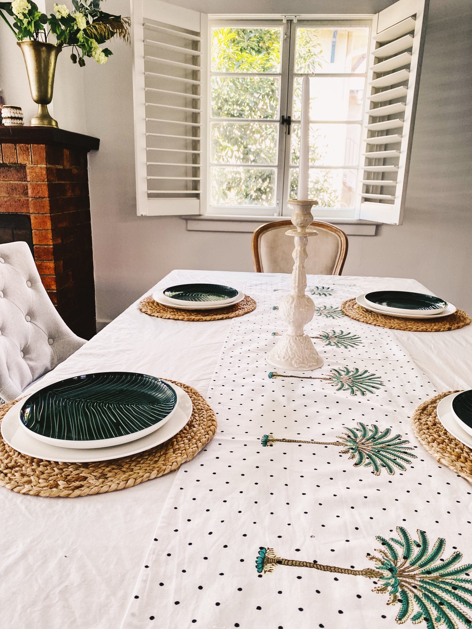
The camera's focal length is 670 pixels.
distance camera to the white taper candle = 1.38 m.
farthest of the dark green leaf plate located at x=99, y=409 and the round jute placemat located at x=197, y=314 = The round jute placemat.
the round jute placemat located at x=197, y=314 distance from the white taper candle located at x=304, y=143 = 0.67 m.
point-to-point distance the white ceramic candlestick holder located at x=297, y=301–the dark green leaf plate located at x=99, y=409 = 0.51 m.
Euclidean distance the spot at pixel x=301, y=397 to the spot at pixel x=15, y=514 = 0.60 m.
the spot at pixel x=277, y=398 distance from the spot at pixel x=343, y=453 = 0.22 m.
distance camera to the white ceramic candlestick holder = 1.49 m.
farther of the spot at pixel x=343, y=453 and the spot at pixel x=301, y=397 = The spot at pixel x=301, y=397.
